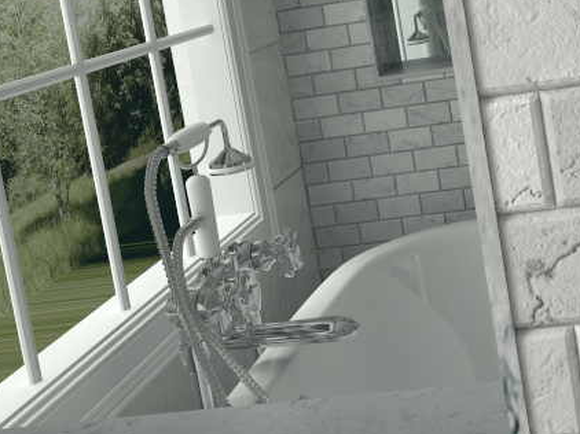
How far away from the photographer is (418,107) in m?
0.86

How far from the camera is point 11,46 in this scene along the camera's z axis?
93cm

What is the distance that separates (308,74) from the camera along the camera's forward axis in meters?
0.87

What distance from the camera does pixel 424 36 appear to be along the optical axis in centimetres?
84

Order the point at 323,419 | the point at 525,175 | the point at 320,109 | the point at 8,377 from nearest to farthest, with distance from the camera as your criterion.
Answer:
the point at 525,175
the point at 320,109
the point at 323,419
the point at 8,377

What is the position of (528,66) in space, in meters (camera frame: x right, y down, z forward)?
(0.13, -0.08, 0.65)

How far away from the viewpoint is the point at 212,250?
0.93 m

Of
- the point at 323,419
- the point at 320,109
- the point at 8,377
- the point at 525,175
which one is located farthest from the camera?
the point at 8,377

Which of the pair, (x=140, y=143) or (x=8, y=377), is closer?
(x=140, y=143)

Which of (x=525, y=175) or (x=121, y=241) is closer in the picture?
(x=525, y=175)

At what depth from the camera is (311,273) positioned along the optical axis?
0.91 meters

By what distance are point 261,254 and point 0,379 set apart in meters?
0.24

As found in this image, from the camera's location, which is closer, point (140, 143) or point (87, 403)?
point (140, 143)

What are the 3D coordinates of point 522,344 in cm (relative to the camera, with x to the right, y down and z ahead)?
(13, 7, 69)

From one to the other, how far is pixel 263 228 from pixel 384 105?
13cm

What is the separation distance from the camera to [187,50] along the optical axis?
35.1 inches

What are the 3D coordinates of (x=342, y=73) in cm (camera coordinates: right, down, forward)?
(4, -10, 87)

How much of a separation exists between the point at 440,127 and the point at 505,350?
218mm

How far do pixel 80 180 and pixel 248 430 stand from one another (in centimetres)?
23

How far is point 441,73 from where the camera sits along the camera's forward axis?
0.85m

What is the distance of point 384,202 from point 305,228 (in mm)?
62

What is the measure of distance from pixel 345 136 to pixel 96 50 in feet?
0.64

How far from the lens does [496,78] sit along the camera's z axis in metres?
0.65
